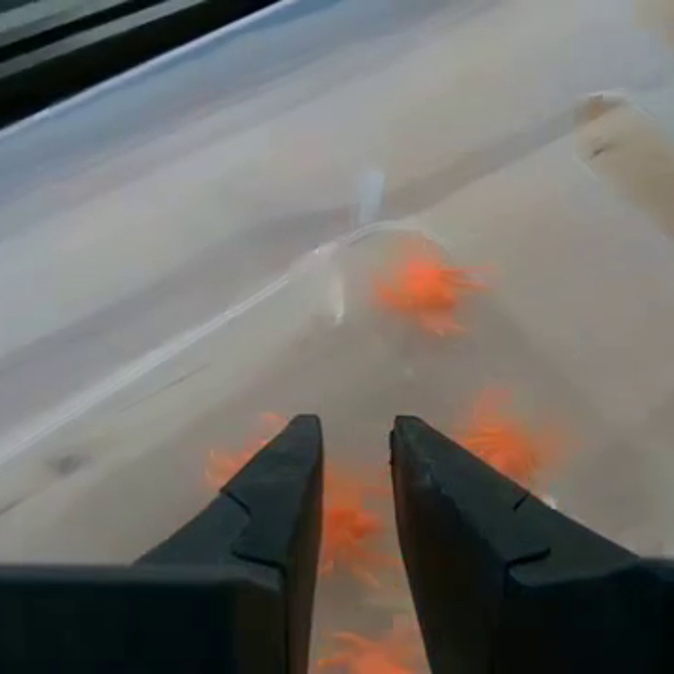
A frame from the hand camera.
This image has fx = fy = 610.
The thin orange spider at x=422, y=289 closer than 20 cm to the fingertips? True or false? True.
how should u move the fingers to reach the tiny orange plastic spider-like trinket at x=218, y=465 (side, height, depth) Left: 3.3 cm, down: 2.8 cm and forward: 4.0 cm.
